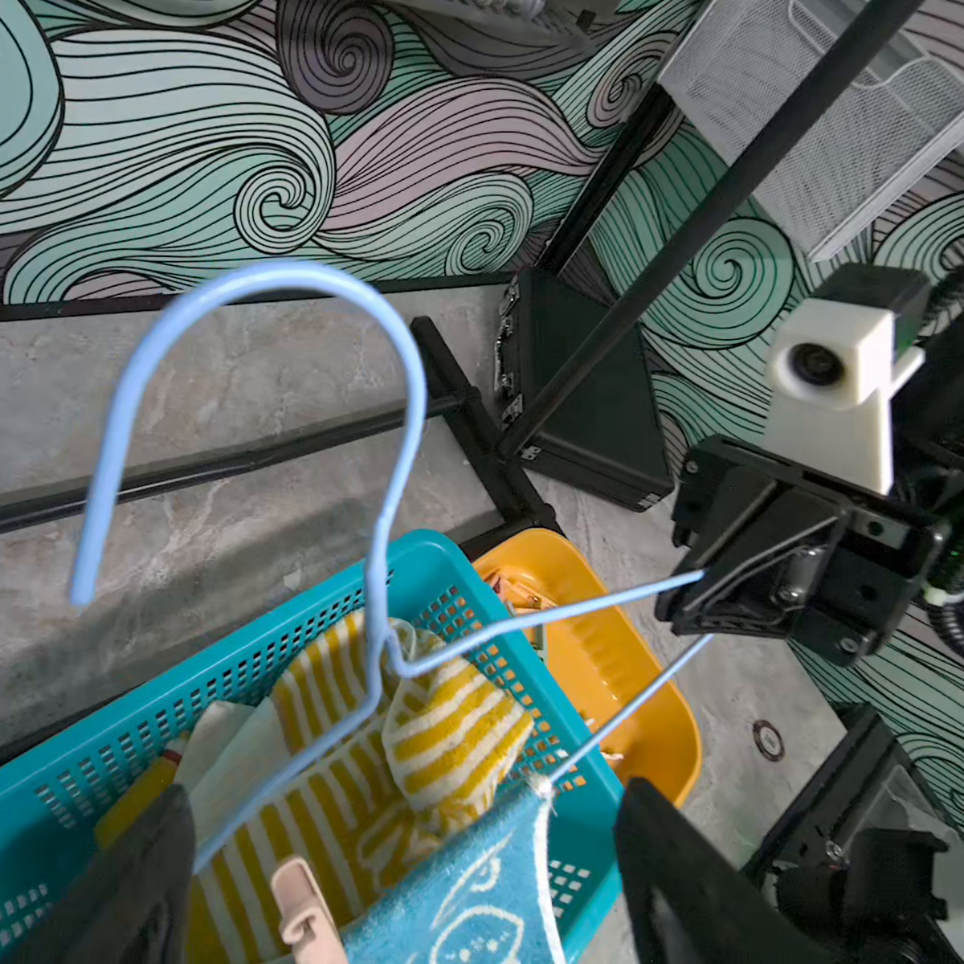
Q: Where does the blue basket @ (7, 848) sit laterally compared with the fingertips? No need to be exact. Write numbers in words.
A: Left: twenty-one centimetres.
Q: How much more forward travel do the fingers need to be level with the striped towel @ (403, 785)? No need to be exact. Write numbers in words.
A: Thirteen centimetres.
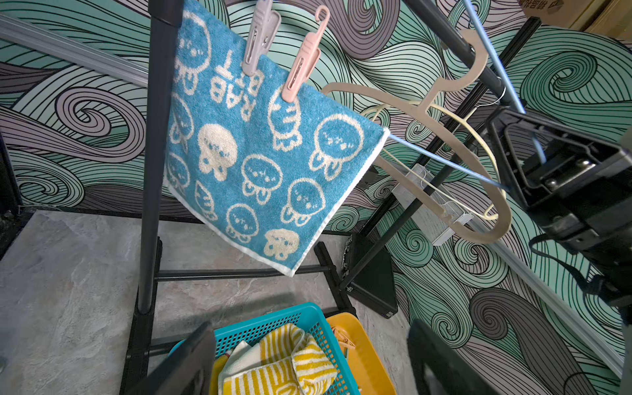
Q: Where does the striped towel @ (295, 369) sit laterally compared with the fingertips? No need to be exact. Write numbers in words.
A: Left: three centimetres.
Q: How much more forward travel do the fingers need to be level with the striped towel @ (295, 369)? No need to be exact. Write numbers in words.
A: Eighteen centimetres.
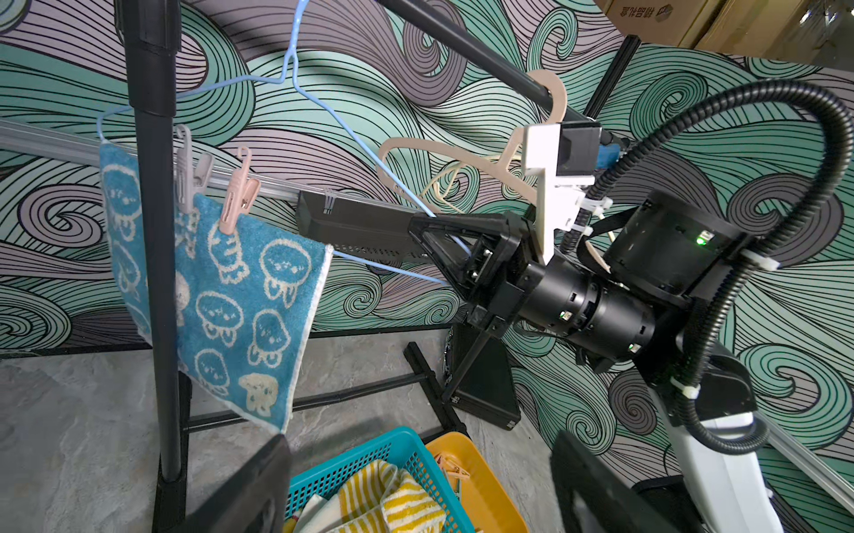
Q: Where does the teal-blue bunny towel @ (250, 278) sit laterally compared with the fingertips? No need to be exact. Write numbers in words.
A: Left: seventeen centimetres.
Q: How much more forward travel do the fingers need to be level with the teal-blue bunny towel? No need to be exact. Write numbers in words.
A: Nineteen centimetres.
